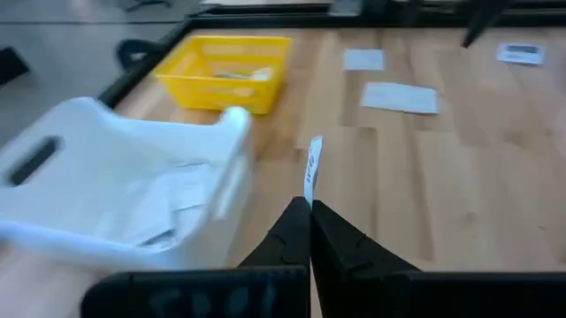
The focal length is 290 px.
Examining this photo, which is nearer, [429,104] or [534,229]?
[534,229]

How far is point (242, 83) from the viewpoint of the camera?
325mm

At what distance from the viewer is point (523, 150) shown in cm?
28.7

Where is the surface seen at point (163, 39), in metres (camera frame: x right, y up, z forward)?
(-0.224, 0.224, 0.521)

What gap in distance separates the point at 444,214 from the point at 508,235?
0.159 ft

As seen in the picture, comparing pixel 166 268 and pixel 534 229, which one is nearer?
pixel 166 268

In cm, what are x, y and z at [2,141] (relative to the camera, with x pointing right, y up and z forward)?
(-179.7, 12.6, 179.9)

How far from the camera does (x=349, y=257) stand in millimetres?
64

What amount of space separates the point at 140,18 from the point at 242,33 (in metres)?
3.251

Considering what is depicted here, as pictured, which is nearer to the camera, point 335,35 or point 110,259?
point 110,259

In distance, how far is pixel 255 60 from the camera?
41.3 centimetres

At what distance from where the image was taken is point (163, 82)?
35.3 cm

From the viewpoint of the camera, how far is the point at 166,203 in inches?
10.50

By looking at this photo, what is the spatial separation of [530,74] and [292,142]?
332mm

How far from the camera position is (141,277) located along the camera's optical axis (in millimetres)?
35

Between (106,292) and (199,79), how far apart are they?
1.074 feet

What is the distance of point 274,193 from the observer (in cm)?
28.0

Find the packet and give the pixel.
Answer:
(311, 168)
